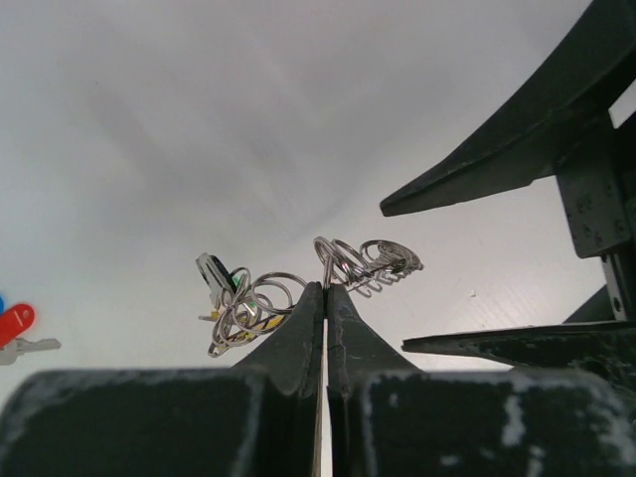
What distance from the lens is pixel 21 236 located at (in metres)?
0.350

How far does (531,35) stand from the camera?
0.389m

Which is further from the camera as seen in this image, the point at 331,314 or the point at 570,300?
the point at 570,300

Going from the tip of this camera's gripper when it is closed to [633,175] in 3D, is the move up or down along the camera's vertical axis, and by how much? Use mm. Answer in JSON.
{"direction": "up", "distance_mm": 39}

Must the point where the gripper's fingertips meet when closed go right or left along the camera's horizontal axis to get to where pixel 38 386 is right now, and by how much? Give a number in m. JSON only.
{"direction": "left", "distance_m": 0.025}

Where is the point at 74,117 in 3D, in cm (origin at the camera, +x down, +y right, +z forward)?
(-10.0, -20.2, 36.1)

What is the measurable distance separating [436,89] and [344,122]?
0.089m

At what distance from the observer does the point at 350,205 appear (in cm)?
36.5

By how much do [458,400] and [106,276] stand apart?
0.367 meters

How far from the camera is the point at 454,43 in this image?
15.12 inches

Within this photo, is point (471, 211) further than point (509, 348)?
Yes

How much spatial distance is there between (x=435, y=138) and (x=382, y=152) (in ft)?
0.164

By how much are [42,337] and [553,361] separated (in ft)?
1.189

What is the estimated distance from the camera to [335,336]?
95 mm

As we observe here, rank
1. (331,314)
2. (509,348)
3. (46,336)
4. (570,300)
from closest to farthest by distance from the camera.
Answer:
(331,314), (509,348), (46,336), (570,300)

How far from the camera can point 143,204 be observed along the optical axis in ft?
1.171

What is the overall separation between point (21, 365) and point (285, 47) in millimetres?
338

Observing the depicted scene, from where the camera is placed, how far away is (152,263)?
0.352 meters

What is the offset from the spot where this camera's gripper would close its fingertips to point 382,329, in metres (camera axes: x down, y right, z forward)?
(0.058, 0.051, 0.207)

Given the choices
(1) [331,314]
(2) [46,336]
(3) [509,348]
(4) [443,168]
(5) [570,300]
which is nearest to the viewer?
(1) [331,314]

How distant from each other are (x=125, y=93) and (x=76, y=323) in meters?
0.193

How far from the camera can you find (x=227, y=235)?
0.358m

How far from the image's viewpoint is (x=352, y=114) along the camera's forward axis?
373mm

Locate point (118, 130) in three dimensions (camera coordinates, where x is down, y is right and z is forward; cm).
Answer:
(-9.0, -16.6, 36.2)

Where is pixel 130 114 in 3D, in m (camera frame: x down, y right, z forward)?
(-0.104, -0.157, 0.364)

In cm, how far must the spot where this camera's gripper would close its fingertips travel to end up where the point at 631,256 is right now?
11.5
